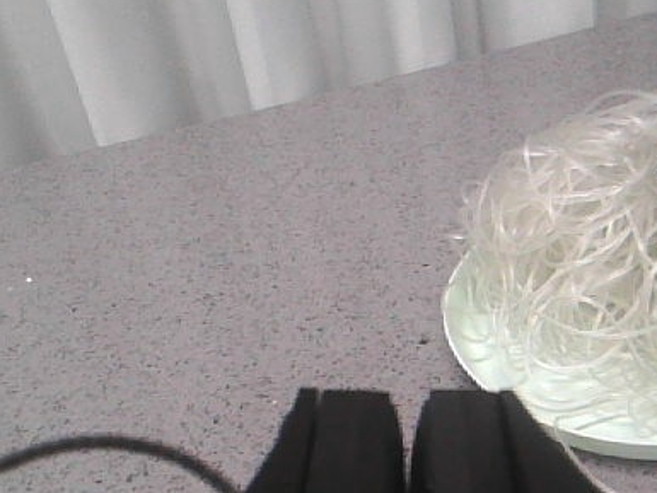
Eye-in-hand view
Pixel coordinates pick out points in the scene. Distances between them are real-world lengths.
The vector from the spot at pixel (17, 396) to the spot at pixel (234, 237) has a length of 0.159 meters.
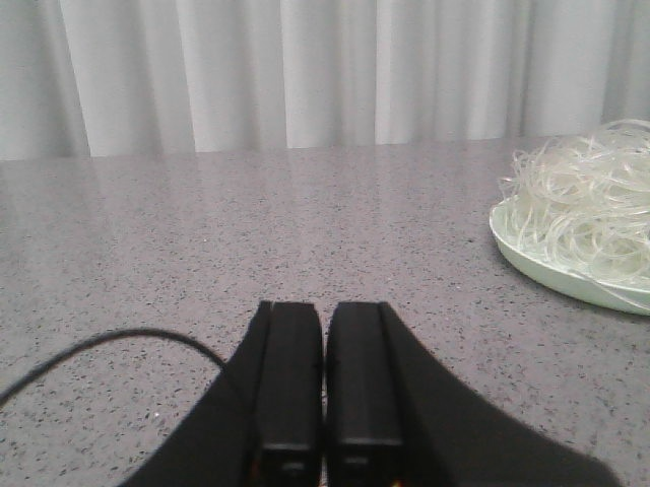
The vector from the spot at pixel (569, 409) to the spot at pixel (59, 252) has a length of 0.385 meters.
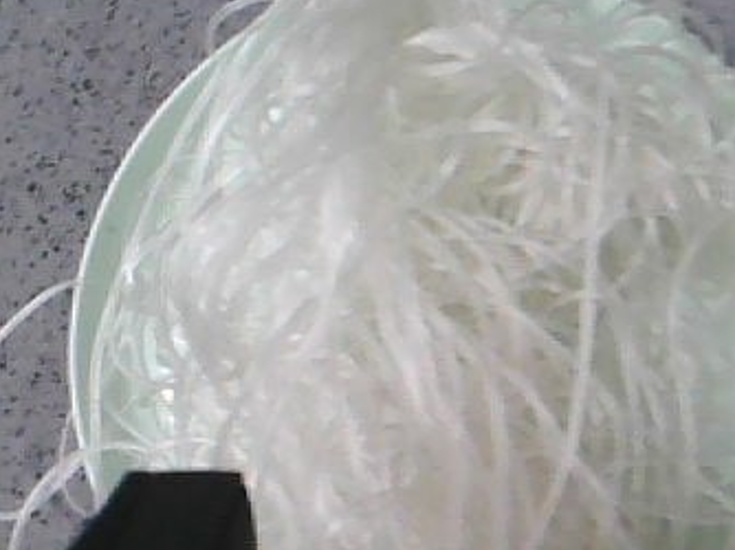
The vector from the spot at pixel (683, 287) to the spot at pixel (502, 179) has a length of 0.045 meters.
